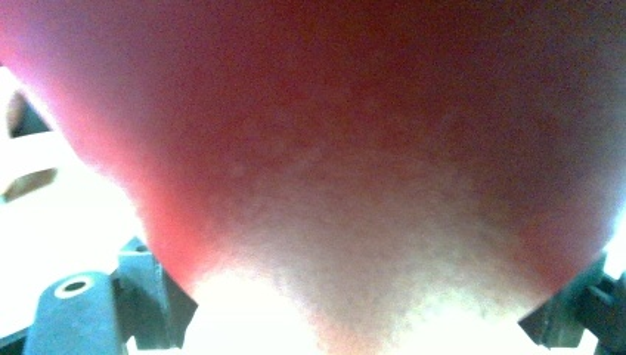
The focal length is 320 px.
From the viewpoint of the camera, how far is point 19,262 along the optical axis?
0.605ft

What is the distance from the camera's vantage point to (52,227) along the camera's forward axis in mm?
201

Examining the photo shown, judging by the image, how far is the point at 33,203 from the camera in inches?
8.45

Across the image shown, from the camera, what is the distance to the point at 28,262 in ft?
0.604

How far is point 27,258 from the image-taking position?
0.611 ft

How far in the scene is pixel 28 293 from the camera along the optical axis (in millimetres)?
171
